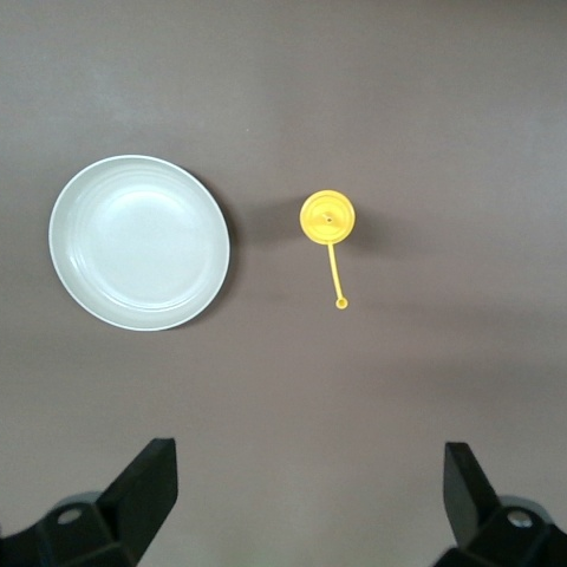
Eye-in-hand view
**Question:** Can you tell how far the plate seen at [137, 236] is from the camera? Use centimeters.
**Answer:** It's roughly 52.8 cm from the lens.

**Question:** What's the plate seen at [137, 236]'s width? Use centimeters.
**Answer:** 20.1 cm

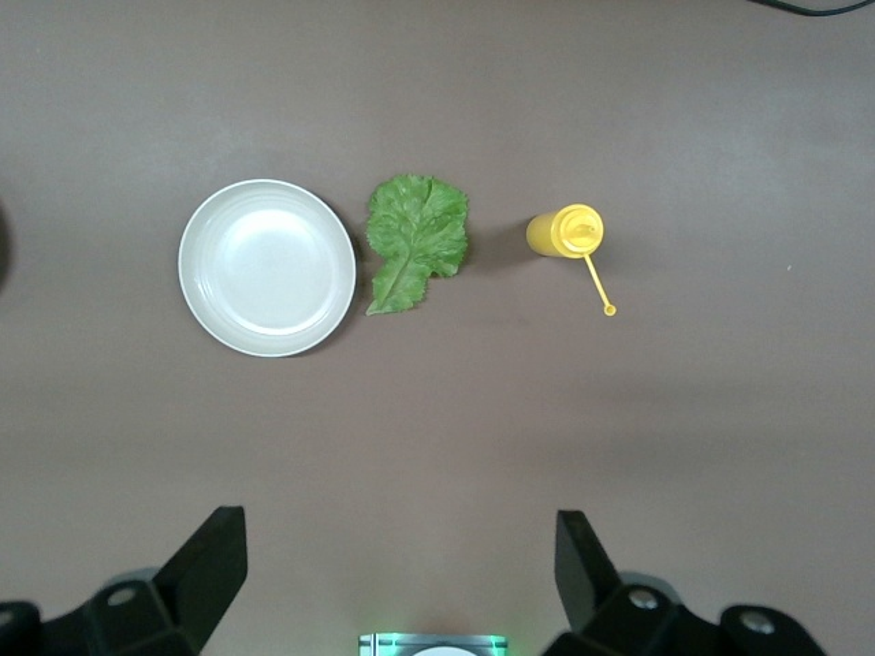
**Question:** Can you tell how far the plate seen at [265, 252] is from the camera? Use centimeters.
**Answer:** It's roughly 60.8 cm from the lens.

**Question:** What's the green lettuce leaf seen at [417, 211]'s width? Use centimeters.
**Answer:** 10.9 cm

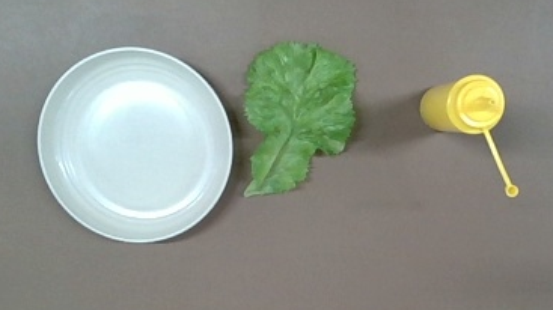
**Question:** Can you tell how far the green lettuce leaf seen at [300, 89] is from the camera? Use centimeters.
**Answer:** It's roughly 58.9 cm from the lens.

